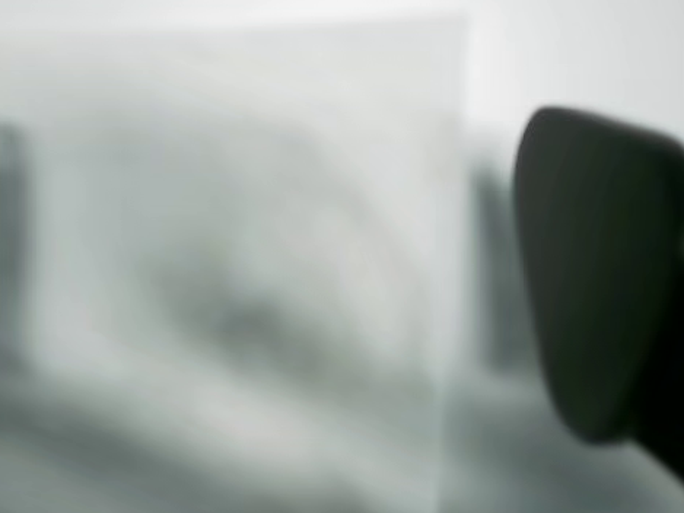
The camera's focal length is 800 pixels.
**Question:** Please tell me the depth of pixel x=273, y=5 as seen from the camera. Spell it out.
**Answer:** Fifteen centimetres.

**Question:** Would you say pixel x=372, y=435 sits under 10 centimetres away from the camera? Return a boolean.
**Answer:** False

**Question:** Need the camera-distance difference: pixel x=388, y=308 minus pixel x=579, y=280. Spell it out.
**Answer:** Seven centimetres.

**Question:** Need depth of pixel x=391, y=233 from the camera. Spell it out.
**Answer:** Sixteen centimetres.

